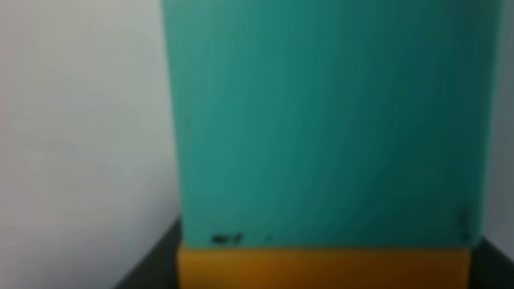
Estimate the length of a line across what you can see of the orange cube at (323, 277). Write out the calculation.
Real span ≈ 4.9 cm
Opposite edges: (178, 277), (468, 277)
Span in pixels = 468 − 178 = 290 px
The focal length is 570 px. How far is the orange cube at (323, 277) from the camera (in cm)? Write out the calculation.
Depth = focal length × real span ÷ span in pixels = 570 × 4.9 ÷ 290 = 9.6 cm
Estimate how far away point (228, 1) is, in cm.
7.8
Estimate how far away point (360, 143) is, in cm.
8.4
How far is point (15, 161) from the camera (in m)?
0.127
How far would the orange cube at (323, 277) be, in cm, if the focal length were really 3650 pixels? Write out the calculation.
Depth = focal length × real span ÷ span in pixels = 3650 × 4.9 ÷ 290 = 61.7 cm
